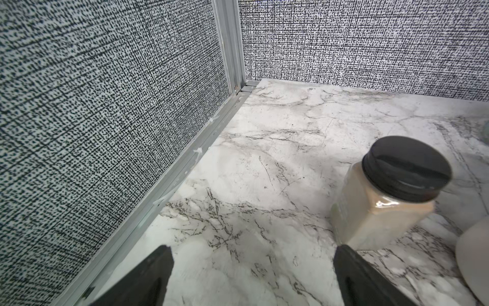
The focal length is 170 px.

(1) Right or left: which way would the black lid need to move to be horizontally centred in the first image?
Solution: left
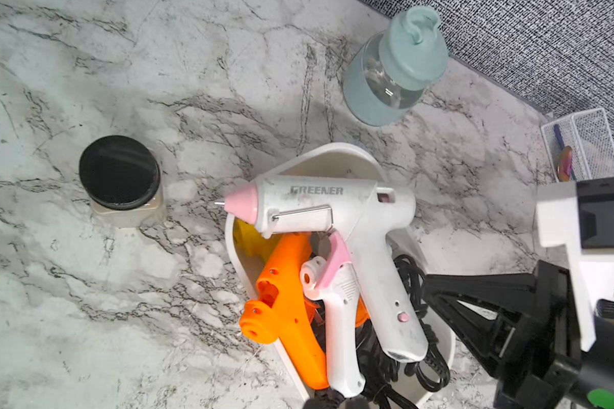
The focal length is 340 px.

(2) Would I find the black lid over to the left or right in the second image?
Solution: left
